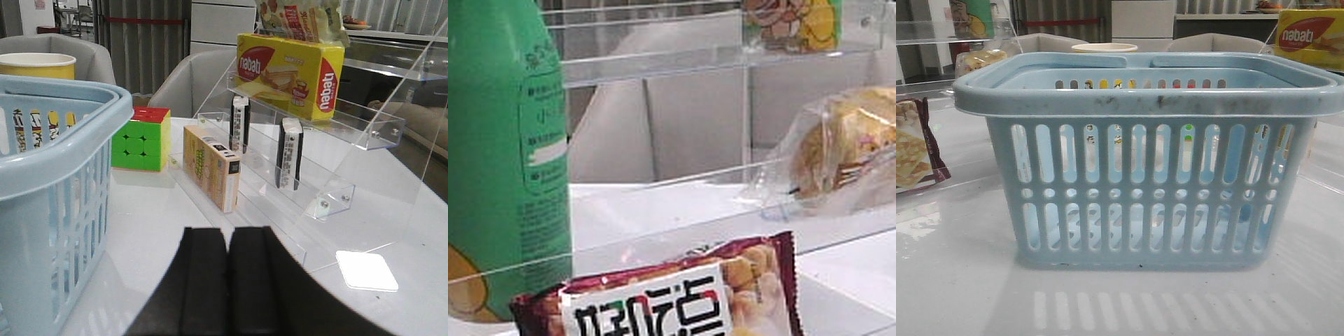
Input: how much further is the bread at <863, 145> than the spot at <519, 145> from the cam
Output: about 99mm
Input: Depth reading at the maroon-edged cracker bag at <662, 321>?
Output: about 370mm
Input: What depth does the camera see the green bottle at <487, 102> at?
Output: about 361mm
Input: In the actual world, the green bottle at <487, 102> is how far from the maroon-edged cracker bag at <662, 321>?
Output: about 118mm
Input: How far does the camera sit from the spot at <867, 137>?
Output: about 470mm
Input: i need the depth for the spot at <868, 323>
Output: about 604mm
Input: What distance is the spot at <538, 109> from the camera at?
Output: about 370mm
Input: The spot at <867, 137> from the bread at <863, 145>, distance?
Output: about 6mm
